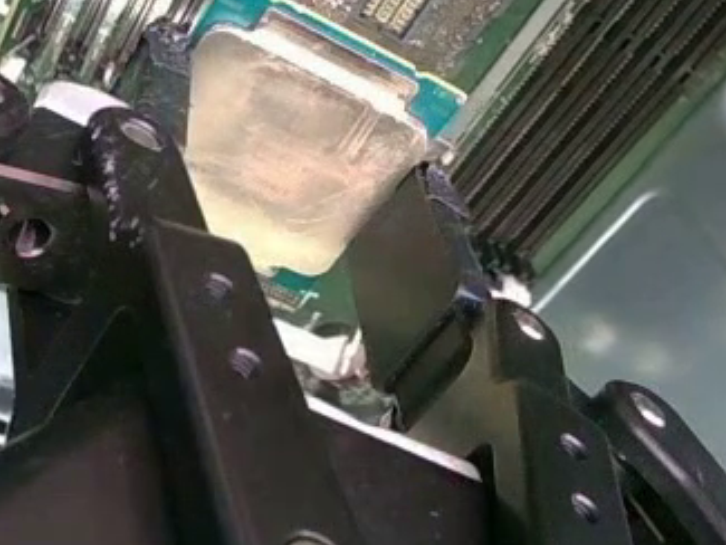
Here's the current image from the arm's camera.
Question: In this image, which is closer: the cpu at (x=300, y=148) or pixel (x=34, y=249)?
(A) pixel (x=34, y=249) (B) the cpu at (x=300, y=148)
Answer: (A)

